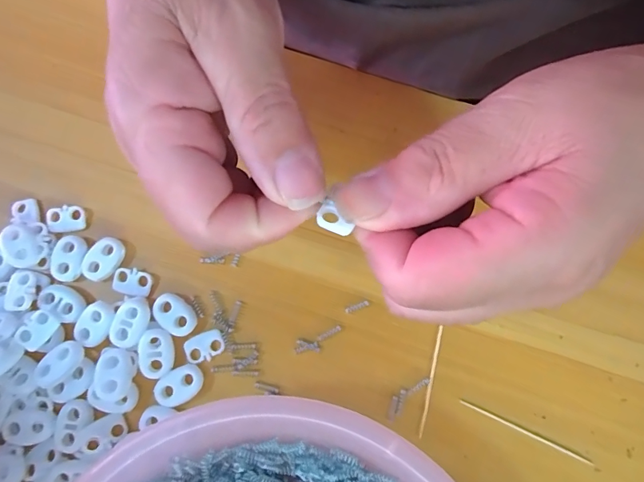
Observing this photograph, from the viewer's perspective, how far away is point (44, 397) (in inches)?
7.27

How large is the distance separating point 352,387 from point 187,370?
0.249 ft

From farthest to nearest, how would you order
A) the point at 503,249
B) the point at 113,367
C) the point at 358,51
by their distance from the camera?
1. the point at 358,51
2. the point at 113,367
3. the point at 503,249

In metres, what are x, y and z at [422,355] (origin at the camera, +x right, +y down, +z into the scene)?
(0.047, 0.054, 0.193)

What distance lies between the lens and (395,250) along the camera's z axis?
11.7cm

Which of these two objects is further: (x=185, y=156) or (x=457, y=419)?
(x=457, y=419)

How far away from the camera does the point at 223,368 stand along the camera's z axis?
7.52 inches

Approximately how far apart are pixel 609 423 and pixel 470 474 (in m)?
0.068

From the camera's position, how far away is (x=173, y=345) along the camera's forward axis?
191 millimetres

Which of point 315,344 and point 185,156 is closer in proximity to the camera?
point 185,156

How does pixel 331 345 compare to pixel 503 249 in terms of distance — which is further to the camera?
pixel 331 345

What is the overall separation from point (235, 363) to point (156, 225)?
79 mm

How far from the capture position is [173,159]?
112mm

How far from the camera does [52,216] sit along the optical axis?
7.97 inches

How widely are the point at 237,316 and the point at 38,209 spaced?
0.114 m

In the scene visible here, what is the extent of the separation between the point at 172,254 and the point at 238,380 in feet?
0.224

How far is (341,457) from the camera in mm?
166

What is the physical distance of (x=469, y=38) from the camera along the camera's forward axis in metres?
0.189

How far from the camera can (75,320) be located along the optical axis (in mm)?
189

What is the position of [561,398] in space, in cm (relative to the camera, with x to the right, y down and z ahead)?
(11.1, 7.3, 19.0)

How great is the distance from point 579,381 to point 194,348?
18.0 centimetres

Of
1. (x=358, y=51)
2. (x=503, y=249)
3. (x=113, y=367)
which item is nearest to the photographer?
(x=503, y=249)

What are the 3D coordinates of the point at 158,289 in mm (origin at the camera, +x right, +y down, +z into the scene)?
(-79, 24, 198)
